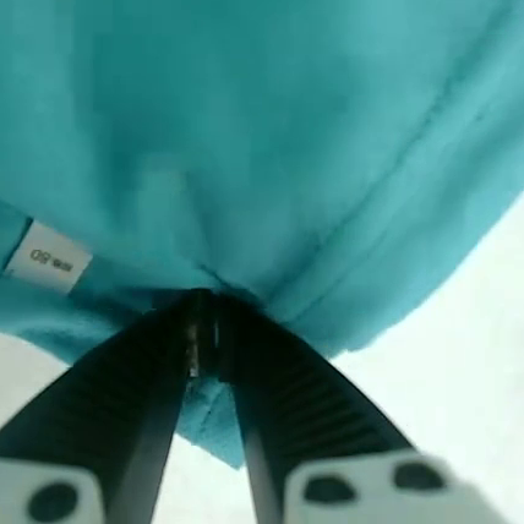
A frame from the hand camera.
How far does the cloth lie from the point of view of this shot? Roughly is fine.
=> 0.12 m
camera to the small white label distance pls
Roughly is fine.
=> 0.12 m
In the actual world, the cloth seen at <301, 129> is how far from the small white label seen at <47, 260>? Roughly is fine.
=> 0.06 m
